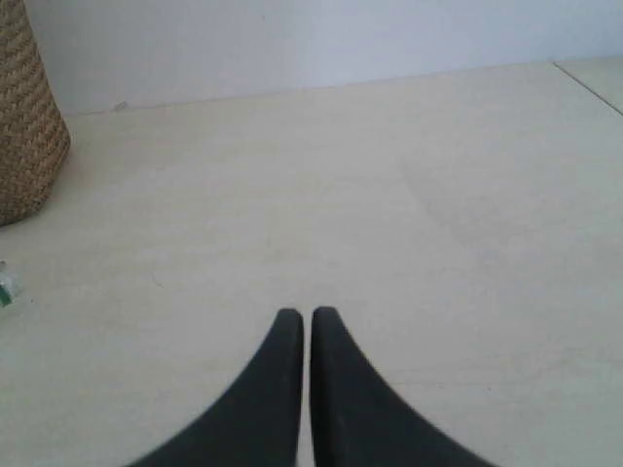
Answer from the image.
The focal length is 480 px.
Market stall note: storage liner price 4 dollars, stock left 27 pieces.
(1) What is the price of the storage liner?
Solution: The storage liner costs 4 dollars.
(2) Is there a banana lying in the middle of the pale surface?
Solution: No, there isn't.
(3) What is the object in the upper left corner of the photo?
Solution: It is a brown object with a woven texture, like a basket.
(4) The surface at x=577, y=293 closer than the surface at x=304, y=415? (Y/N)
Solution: N
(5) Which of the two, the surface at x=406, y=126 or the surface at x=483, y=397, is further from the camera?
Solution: the surface at x=406, y=126
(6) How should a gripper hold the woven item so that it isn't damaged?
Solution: Grip it gently, without crushing the weave.
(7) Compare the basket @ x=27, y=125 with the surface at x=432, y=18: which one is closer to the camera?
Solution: the basket @ x=27, y=125
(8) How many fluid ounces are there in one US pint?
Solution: 16 fluid ounces
